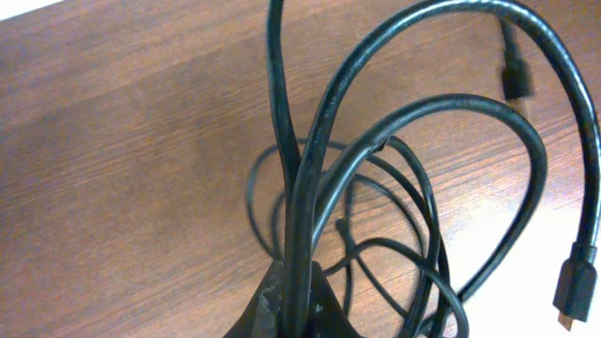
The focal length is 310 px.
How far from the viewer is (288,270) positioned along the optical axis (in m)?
0.072

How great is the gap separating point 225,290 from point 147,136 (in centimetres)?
20.6

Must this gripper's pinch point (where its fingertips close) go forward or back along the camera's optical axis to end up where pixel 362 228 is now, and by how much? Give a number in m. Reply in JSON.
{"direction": "forward", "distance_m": 0.255}

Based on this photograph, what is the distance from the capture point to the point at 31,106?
0.378m

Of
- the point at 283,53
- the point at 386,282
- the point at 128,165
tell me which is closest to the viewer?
the point at 386,282

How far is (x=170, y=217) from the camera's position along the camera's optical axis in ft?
1.155

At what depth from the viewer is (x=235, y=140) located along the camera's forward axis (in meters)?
0.371

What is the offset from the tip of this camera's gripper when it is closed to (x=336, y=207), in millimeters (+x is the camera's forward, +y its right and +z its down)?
(259, 42, 9)

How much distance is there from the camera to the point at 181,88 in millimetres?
383

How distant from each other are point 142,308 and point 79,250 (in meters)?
0.100

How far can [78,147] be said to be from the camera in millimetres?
368

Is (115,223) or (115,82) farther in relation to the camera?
(115,82)

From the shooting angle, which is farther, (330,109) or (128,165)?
(128,165)

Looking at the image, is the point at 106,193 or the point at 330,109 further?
the point at 106,193

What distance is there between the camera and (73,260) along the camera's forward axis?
0.342 m

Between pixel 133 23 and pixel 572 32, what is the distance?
1.910ft

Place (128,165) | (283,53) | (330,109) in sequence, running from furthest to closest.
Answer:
(283,53) → (128,165) → (330,109)

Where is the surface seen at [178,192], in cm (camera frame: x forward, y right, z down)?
(35.8, -14.4, 2.7)

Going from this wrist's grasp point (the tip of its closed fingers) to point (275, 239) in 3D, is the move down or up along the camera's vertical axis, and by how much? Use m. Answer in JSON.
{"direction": "down", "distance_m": 0.046}

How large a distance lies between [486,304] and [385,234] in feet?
0.438

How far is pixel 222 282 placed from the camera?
338 mm

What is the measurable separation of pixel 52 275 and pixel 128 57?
0.903 feet

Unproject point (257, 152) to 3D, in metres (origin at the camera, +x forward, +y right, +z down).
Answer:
(0.367, -0.052, -0.021)

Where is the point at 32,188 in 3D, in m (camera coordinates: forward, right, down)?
(0.358, -0.319, 0.022)

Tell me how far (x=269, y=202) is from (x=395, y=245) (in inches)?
6.03

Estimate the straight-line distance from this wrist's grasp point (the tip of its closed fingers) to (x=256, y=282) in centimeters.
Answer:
26.4

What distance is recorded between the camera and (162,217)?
352 mm
